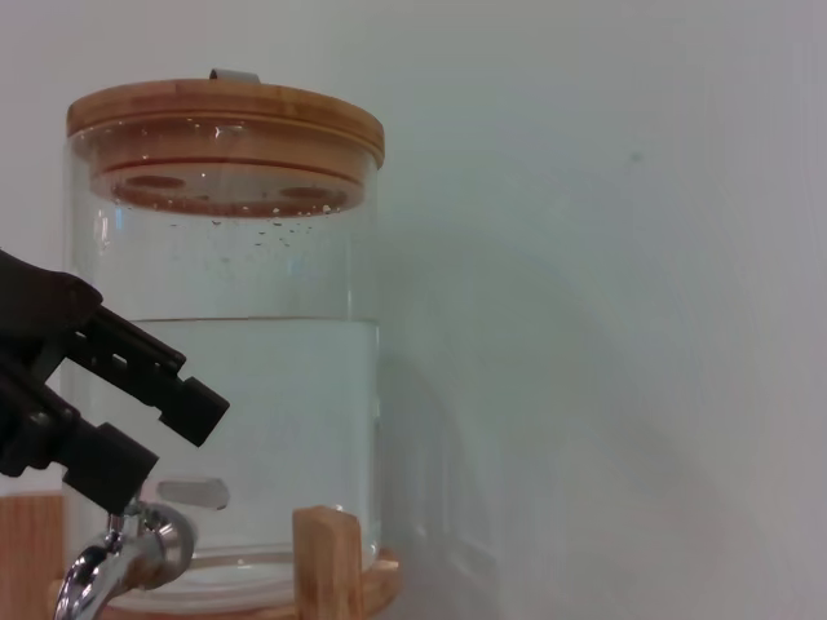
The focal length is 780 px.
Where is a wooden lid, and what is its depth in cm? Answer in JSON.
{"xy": [173, 97], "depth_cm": 32.2}
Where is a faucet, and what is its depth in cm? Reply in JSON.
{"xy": [147, 545], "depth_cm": 30.8}
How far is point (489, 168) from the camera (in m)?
0.460
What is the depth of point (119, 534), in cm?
30.1
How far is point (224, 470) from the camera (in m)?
0.328
